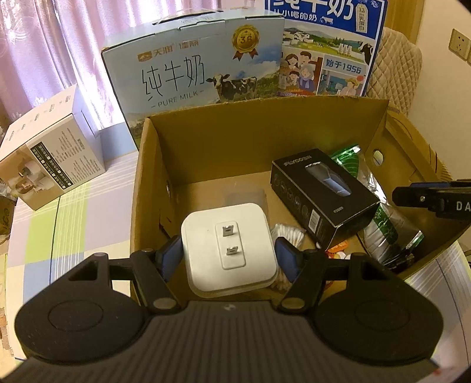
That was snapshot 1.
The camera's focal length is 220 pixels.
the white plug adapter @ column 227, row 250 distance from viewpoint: 12.7 centimetres
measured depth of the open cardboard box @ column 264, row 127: 25.6 centimetres
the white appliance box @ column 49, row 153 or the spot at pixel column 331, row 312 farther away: The white appliance box @ column 49, row 153
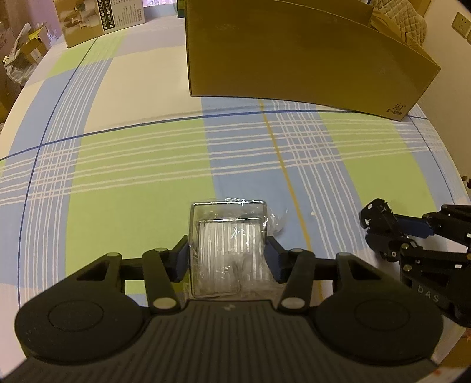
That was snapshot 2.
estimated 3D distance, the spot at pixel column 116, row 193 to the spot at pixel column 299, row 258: 16.6 centimetres
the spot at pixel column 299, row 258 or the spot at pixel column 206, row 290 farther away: The spot at pixel column 206, row 290
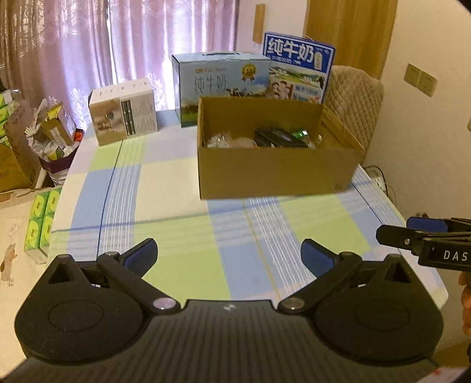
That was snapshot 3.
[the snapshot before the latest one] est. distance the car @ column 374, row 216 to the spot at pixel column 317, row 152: 9.2 centimetres
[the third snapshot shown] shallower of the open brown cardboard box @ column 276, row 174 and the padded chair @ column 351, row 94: The open brown cardboard box
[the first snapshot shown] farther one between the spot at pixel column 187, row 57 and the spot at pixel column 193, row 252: The spot at pixel column 187, row 57
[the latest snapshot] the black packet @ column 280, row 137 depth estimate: 49.1 centimetres
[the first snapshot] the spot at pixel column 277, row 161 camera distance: 27.5 centimetres
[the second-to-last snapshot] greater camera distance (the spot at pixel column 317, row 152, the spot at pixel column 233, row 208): The spot at pixel column 317, row 152
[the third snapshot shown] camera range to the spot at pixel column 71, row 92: 114.0 centimetres
